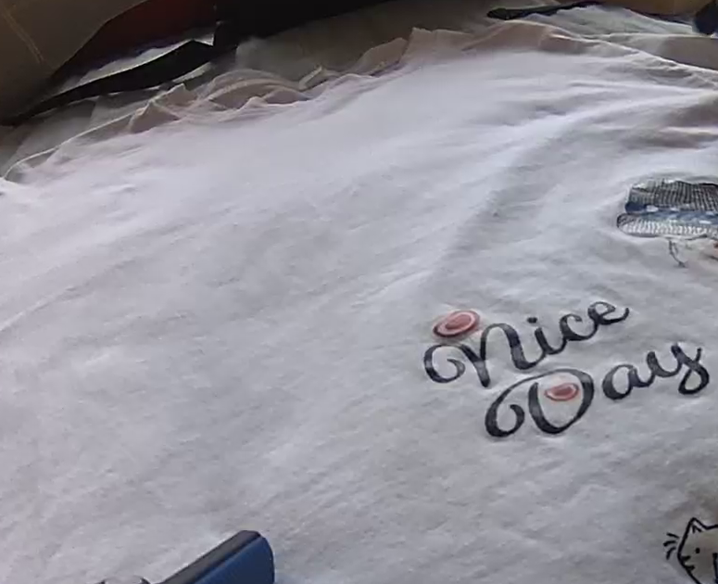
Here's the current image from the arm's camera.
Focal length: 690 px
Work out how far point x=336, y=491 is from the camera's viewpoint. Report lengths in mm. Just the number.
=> 161
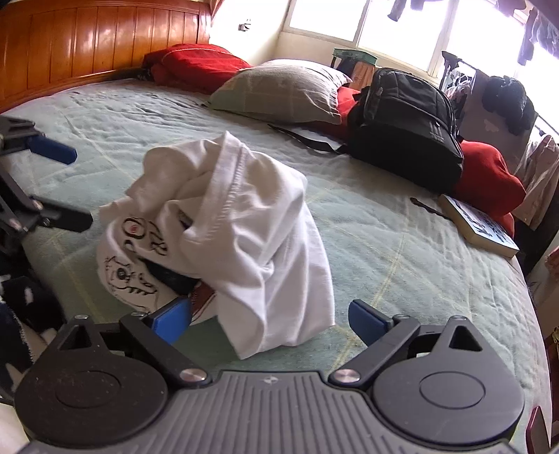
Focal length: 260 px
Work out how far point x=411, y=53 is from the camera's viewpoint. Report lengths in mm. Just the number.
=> 1688
